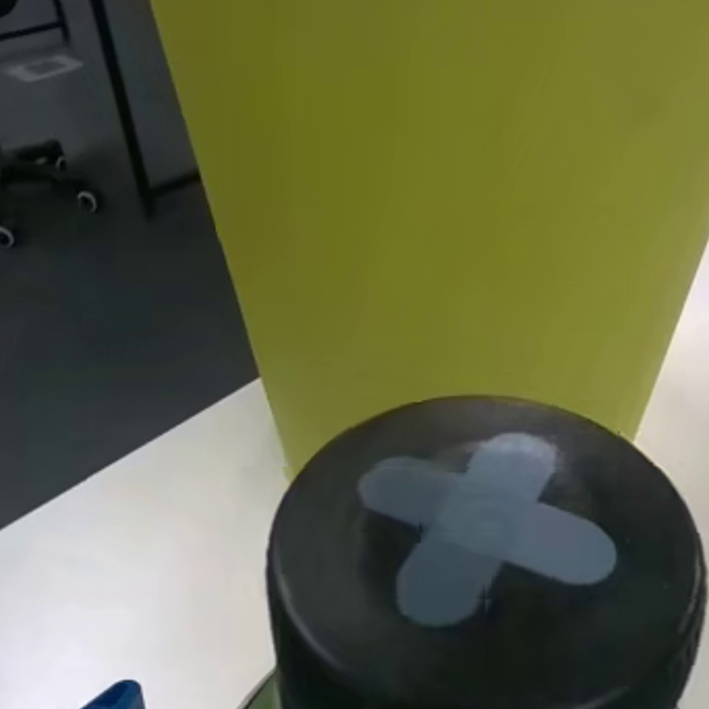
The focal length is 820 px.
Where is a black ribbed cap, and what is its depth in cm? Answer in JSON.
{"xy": [452, 635], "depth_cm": 4.9}
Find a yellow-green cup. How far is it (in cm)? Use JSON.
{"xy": [411, 104], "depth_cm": 18.7}
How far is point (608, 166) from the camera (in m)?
0.204
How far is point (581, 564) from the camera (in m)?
0.053
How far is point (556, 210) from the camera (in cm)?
21.0
